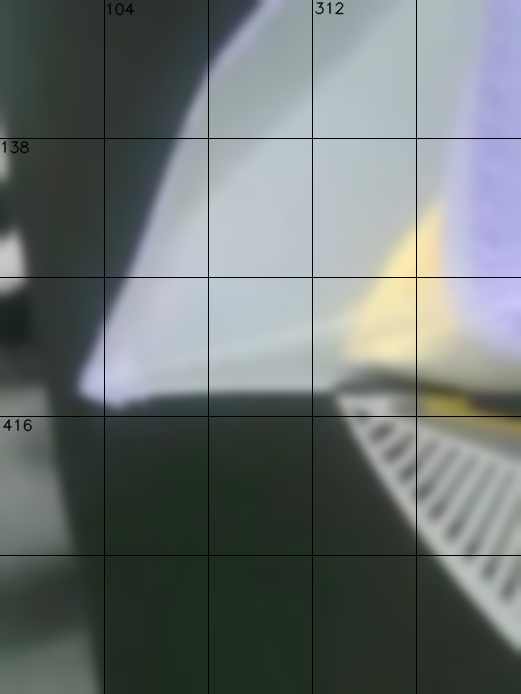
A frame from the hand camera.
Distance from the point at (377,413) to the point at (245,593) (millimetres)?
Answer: 230 mm
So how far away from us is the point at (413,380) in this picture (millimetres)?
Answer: 127 mm
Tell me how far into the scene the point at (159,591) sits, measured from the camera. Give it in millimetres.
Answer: 354 mm
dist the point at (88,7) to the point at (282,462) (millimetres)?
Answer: 248 mm
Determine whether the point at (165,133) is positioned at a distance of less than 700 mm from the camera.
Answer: yep
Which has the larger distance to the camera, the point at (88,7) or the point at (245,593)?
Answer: the point at (88,7)
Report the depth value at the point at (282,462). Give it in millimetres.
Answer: 323 mm
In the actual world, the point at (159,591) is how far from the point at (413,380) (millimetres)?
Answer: 259 mm
